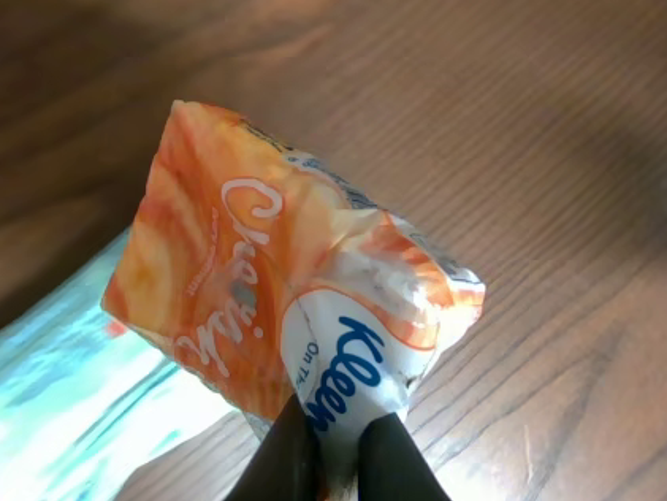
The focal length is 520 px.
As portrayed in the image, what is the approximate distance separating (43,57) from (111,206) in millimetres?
56

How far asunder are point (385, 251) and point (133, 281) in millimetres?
66

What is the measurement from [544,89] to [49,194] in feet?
0.66

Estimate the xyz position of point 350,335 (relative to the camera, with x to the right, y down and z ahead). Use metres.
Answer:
(0.003, 0.013, 0.078)

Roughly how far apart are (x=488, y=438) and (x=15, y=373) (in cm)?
17.9

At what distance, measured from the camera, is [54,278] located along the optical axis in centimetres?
17.9

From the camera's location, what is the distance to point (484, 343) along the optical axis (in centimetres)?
21.7

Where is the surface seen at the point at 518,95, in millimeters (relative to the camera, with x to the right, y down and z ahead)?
(80, -66, 220)

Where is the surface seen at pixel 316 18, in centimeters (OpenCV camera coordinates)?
(-0.7, -9.1, 19.9)

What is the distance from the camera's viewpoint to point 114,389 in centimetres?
15.6

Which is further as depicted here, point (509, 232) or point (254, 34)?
point (509, 232)

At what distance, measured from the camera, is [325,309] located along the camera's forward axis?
80 mm

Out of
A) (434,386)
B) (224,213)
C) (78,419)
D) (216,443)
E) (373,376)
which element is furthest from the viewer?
(434,386)

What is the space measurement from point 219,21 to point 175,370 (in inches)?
4.99

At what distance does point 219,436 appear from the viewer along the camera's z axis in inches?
7.59

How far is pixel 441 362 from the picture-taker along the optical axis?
21.3 centimetres

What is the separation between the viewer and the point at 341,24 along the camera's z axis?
0.20 metres

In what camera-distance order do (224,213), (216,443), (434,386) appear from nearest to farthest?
(224,213) → (216,443) → (434,386)

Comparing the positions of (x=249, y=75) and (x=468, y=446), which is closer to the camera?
(x=249, y=75)

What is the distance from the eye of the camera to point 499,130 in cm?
21.8

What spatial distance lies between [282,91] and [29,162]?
0.09m

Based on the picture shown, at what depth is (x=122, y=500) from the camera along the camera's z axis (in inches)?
7.29

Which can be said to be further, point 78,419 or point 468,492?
point 468,492
